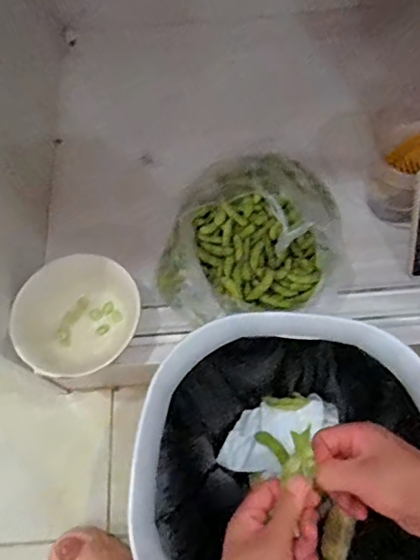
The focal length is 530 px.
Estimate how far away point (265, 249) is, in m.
0.630
